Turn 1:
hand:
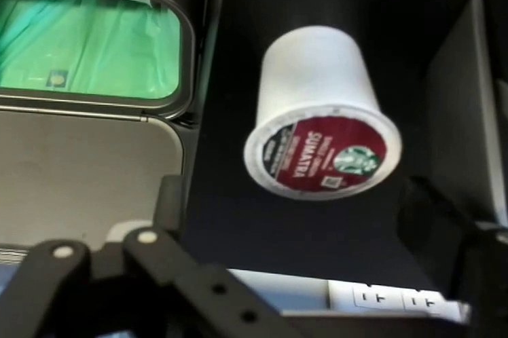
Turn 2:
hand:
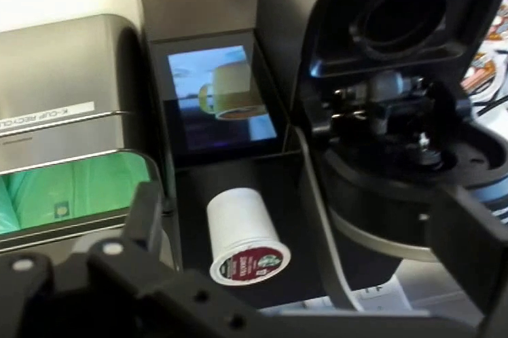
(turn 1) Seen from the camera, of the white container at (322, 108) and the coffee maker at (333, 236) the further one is the coffee maker.
